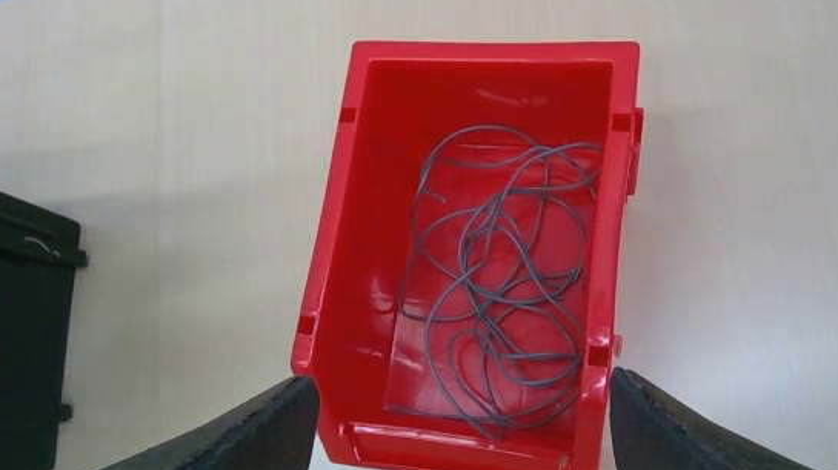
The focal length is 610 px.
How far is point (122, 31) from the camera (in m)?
0.384
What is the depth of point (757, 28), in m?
0.303
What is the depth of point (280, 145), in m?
0.344
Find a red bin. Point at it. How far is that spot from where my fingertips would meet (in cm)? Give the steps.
Where the fingertips would meet: pixel (461, 387), depth ≈ 14.9 cm
Red bin: pixel (334, 243), depth ≈ 23.9 cm
Forward = object depth − fingertip depth = 23.9 − 14.9 = 9.0 cm
Right of the fingertips ≈ -5.3 cm
Down from the fingertips ≈ -4.5 cm
Straight-line distance = √(forward² + right² + down²) = √(9.0² + (-5.3)² + (-4.5)²) = 11.4 cm
